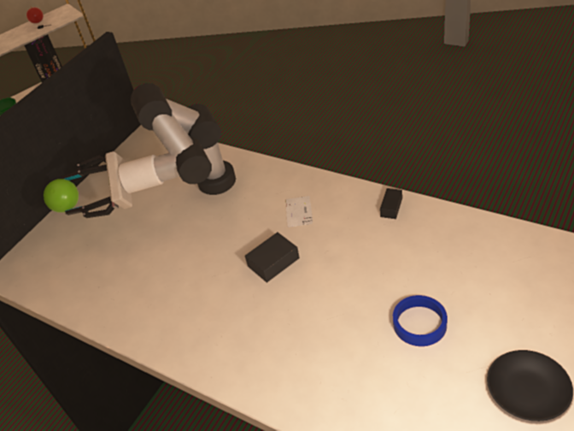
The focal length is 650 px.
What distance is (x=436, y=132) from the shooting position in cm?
285.7

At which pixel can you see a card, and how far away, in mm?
[299, 211], 1393 mm

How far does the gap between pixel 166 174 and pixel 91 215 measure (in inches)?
7.11

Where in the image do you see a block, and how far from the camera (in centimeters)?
(391,203), 133.4 centimeters

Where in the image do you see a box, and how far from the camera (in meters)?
(272, 256), 1.264 meters

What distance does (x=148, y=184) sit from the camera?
1315mm

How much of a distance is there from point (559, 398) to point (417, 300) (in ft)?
0.893

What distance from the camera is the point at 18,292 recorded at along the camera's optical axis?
4.400ft

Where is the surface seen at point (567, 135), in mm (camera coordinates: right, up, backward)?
(1154, 329, -2721)

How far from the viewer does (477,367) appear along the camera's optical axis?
1.077 m

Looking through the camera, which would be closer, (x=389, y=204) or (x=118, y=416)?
(x=389, y=204)

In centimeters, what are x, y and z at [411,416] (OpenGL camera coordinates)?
(19.6, -31.6, -103.2)

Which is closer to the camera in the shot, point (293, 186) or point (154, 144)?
point (293, 186)

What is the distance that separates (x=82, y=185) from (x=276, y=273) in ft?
1.948

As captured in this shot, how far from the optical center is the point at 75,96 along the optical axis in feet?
4.884

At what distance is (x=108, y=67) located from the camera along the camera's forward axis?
5.112 feet

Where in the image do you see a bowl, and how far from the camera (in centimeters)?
[530, 385], 103.8 centimeters

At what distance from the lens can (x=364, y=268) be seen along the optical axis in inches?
49.47

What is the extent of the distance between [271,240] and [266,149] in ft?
5.540

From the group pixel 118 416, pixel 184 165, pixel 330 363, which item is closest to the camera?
pixel 330 363

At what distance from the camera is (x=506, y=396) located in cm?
102.9
